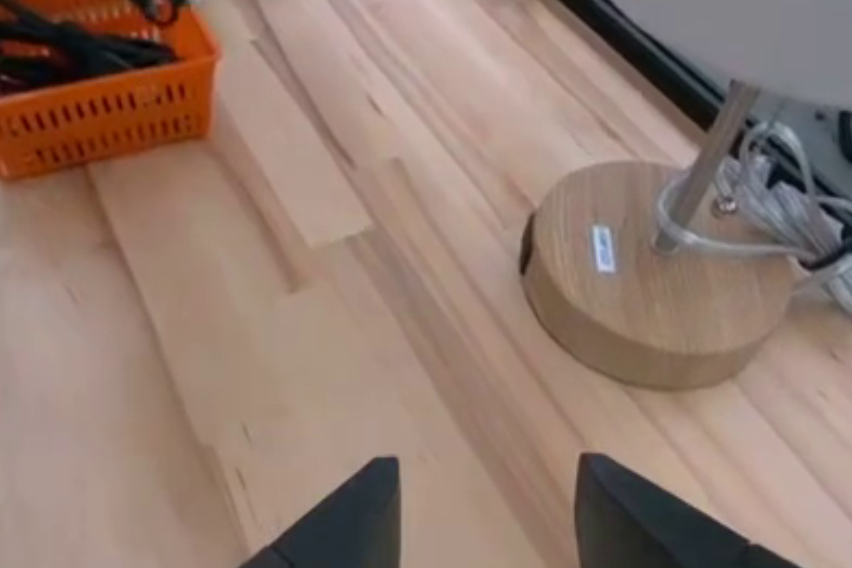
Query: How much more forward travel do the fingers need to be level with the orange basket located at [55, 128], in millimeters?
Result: approx. 308 millimeters
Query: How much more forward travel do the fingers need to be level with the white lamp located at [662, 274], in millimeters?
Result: approx. 260 millimeters
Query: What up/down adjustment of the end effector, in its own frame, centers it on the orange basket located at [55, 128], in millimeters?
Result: up 42 millimeters
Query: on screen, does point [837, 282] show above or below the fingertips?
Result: above
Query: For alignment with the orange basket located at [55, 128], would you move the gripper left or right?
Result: left
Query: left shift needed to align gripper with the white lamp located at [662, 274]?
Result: nope
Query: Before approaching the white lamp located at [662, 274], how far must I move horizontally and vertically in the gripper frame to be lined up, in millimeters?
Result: right 110 millimeters / down 28 millimeters
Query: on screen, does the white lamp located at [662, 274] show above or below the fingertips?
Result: above
